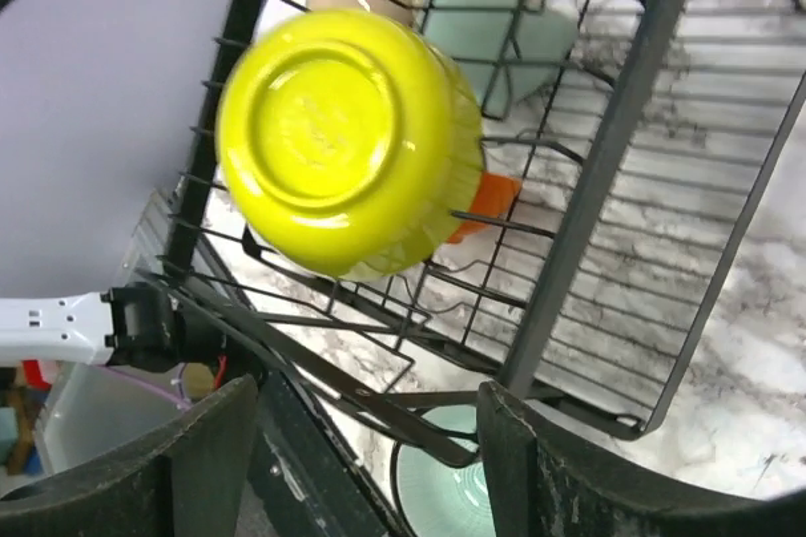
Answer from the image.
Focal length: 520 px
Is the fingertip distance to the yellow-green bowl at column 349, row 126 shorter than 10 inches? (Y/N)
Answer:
Y
